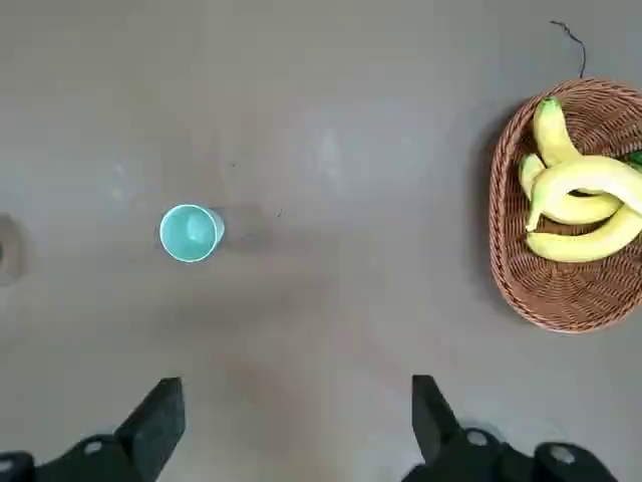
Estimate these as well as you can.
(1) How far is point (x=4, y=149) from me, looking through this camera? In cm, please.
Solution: 58.0 cm
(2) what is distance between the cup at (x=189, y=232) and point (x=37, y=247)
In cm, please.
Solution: 24.2 cm
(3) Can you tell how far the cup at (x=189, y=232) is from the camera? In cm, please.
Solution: 59.2 cm
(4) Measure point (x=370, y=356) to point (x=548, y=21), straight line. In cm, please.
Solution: 56.7 cm
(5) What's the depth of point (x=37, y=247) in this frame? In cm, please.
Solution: 60.1 cm
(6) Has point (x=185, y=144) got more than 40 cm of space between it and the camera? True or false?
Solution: true
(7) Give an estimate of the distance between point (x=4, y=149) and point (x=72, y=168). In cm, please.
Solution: 10.3 cm
